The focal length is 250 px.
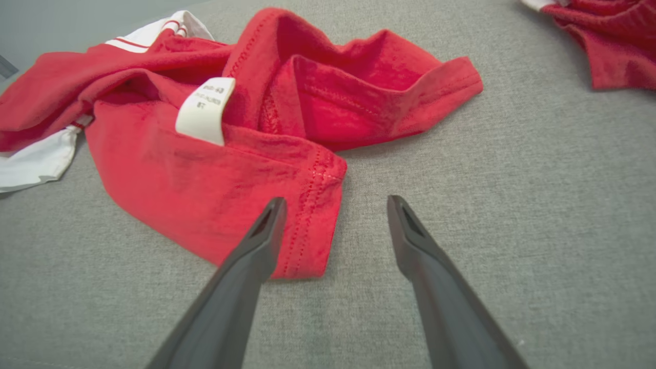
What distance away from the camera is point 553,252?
113mm

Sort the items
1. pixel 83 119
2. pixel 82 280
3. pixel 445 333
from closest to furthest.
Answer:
pixel 445 333 → pixel 82 280 → pixel 83 119

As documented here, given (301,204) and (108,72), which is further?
(108,72)

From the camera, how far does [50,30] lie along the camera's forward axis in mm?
649

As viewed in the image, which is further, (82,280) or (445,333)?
(82,280)

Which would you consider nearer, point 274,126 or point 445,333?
point 445,333

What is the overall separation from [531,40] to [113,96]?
0.299 metres

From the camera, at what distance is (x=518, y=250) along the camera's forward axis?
4.56 inches

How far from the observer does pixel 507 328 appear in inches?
4.22

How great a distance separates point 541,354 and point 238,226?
144 millimetres

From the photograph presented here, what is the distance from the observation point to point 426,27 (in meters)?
0.199

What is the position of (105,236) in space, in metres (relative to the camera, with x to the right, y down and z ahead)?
(-0.150, 0.035, 0.166)

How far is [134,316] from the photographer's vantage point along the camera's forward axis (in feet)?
0.477

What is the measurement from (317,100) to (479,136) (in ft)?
0.307

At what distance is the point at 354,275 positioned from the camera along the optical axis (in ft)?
0.420

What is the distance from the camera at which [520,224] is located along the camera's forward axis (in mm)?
120

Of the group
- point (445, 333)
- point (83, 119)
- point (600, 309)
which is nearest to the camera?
point (445, 333)

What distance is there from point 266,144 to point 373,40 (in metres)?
0.086

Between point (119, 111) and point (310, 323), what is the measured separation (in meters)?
0.189

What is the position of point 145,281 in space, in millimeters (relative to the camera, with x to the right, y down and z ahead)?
(-110, 58, 150)

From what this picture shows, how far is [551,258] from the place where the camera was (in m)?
0.112

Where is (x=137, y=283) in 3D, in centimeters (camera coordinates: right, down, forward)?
(-11.6, 6.0, 15.1)

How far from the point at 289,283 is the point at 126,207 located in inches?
4.37
